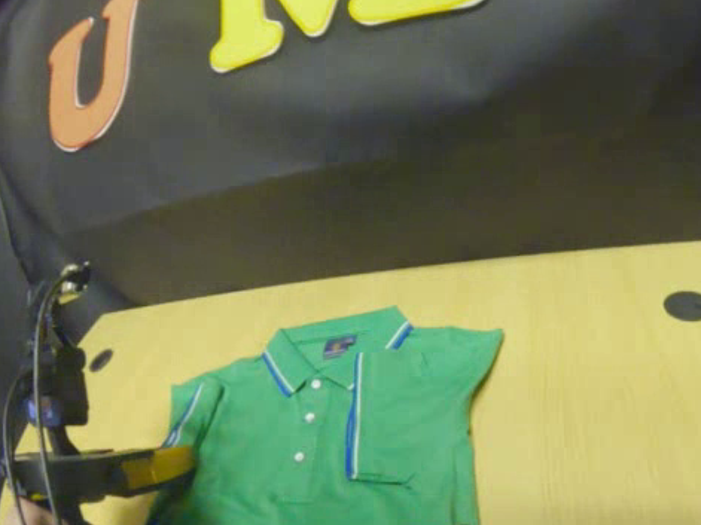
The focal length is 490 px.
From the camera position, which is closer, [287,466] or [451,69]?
[287,466]

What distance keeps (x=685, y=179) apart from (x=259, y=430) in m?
0.539

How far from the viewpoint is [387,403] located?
40.1cm

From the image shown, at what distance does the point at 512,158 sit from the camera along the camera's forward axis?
0.480 meters

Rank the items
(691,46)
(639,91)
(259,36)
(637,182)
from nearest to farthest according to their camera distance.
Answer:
(691,46), (639,91), (637,182), (259,36)

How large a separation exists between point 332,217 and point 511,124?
25.2 cm

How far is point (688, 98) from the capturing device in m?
0.365

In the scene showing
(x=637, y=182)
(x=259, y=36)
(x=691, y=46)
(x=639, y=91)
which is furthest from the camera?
(x=259, y=36)

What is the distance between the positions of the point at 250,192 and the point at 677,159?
0.514 m

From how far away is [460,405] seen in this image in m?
0.368

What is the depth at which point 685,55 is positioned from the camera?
33.8cm

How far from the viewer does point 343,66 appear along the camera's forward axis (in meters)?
0.485

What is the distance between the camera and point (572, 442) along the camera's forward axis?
0.979 feet

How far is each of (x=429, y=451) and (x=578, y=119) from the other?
0.381m

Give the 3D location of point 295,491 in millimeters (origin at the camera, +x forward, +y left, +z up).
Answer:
(347, 63, -197)

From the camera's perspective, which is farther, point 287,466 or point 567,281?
point 567,281

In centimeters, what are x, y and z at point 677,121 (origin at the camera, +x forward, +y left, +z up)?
(38.5, -31.0, 18.1)

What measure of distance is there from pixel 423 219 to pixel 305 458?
1.095 ft

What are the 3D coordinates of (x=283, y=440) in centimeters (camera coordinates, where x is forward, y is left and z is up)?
(40.8, 7.4, -17.2)

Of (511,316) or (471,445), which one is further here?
(511,316)

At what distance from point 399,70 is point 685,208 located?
1.233 feet

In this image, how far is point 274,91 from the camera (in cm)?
52.9

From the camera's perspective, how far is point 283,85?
52.2cm
